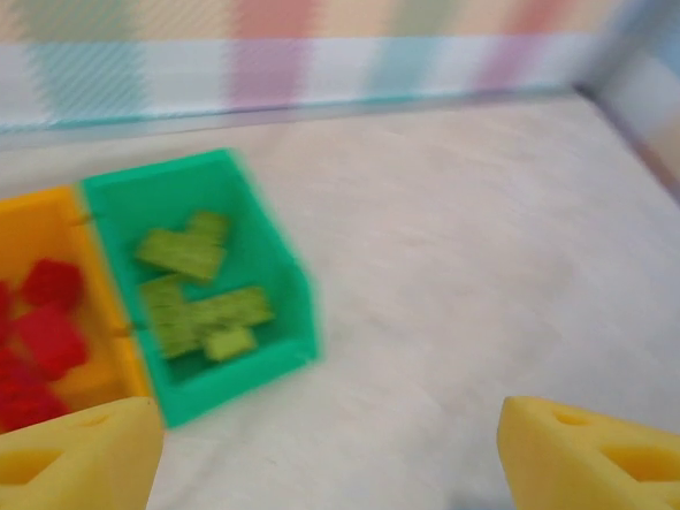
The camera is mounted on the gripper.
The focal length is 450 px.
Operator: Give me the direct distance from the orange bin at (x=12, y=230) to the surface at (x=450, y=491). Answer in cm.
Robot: 37.4 cm
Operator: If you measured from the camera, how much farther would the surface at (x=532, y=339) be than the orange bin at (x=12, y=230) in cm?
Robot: 14.0 cm
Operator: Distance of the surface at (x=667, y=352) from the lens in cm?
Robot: 48.2 cm
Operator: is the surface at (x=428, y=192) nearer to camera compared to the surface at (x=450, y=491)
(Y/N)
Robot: N
